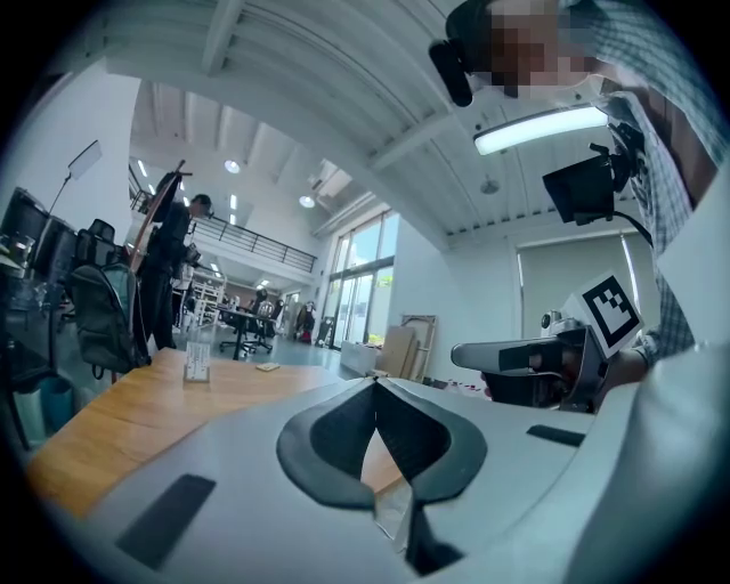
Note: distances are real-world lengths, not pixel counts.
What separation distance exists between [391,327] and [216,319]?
492.3cm

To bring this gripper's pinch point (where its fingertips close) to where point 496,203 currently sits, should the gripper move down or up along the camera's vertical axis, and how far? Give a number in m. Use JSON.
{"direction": "up", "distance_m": 1.304}

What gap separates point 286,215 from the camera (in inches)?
220.08

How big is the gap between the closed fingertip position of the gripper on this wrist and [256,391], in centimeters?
72.3

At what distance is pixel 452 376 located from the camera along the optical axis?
2.311 meters

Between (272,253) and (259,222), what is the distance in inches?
45.80

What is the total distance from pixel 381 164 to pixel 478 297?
2.235 m

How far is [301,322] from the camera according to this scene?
525.8 centimetres

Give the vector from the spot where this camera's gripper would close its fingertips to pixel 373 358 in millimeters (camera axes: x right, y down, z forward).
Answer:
(18, 1105, 2797)

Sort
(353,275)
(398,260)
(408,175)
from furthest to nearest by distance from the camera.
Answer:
(353,275) → (398,260) → (408,175)

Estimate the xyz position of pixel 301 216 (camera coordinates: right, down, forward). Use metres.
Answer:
(-2.646, -2.882, 5.938)

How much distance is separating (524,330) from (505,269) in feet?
3.012

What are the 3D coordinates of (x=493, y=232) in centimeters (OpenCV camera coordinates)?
(194.1, -97.1, 236.1)

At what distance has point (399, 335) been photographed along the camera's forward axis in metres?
3.028

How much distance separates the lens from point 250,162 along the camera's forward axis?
3.908 m

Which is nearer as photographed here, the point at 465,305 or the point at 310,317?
the point at 465,305

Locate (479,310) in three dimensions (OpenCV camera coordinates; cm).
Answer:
(160.1, 27.3, 233.3)

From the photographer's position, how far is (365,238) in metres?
5.188

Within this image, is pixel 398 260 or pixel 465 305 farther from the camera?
pixel 398 260

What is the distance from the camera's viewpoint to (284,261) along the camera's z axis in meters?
5.798

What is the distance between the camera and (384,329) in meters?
3.781

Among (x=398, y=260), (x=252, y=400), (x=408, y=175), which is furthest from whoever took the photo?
(x=398, y=260)

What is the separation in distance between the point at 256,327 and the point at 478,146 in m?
3.748

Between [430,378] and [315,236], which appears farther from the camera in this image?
[315,236]

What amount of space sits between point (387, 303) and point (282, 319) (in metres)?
3.820

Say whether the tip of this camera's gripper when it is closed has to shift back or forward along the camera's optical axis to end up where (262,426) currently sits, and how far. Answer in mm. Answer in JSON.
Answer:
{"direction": "back", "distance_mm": 57}

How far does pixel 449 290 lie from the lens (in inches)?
108.09
